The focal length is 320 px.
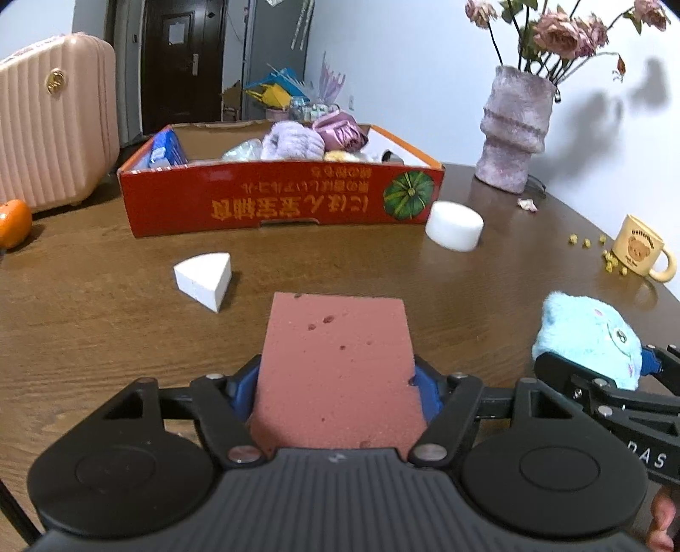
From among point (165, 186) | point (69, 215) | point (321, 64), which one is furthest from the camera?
point (321, 64)

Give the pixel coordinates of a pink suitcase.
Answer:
(51, 119)

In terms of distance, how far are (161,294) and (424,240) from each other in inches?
9.93

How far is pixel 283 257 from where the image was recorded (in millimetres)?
266

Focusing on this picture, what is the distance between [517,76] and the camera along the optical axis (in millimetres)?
398

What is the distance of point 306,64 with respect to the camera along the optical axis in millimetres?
2306

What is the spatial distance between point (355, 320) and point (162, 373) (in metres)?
0.117

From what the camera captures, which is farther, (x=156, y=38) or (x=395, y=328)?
(x=156, y=38)

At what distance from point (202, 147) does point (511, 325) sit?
46.6 centimetres

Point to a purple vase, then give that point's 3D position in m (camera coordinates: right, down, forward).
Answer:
(514, 136), at (0.311, -0.261, 0.456)

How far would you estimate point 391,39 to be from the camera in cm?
113.6

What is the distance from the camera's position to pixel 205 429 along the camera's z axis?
0.068 m

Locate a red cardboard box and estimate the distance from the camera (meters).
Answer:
(280,206), 0.290 meters

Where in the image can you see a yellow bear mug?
[641, 252]

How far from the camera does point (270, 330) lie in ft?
0.468

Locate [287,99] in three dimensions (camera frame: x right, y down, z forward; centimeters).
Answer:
(-39.5, -143.0, 214.6)

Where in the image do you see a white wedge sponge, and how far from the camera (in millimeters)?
[204,274], 205 millimeters

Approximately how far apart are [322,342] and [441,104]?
1.122m

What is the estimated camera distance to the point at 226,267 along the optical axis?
0.219m

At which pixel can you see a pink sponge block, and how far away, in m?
(337, 361), 0.133 m

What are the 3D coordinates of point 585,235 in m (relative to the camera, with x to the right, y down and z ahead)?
(0.443, -0.087, 0.440)

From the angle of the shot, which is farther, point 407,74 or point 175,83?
point 175,83

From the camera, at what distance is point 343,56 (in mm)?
1627
